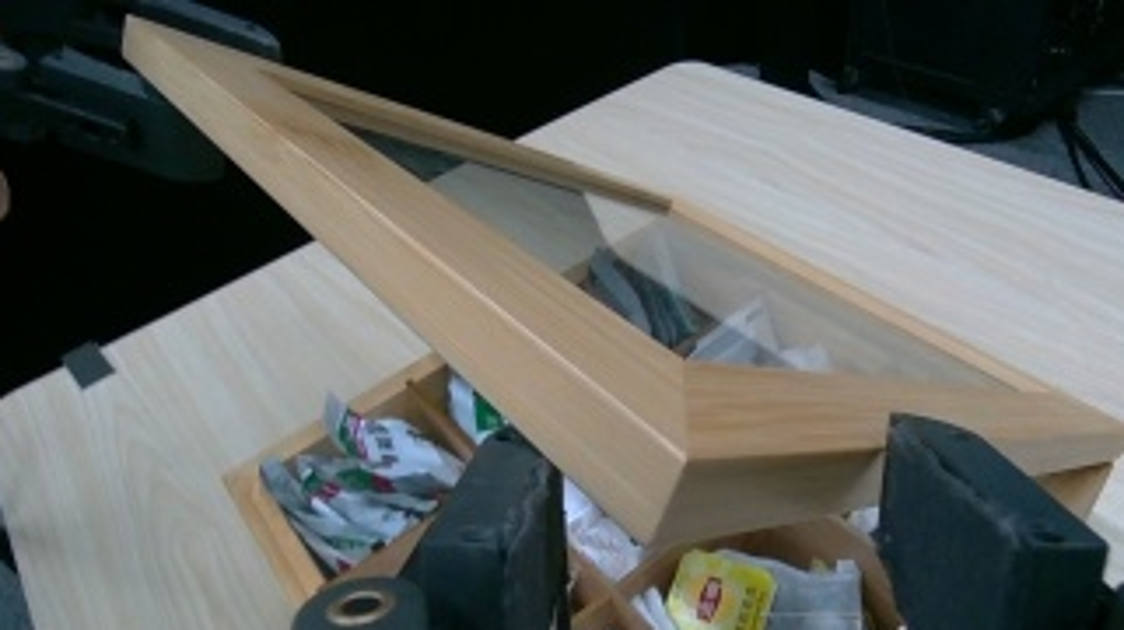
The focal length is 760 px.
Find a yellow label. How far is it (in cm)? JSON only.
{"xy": [723, 589], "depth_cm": 24.6}
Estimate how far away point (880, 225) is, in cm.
47.8
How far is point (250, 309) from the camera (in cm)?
50.1
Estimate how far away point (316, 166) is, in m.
0.145
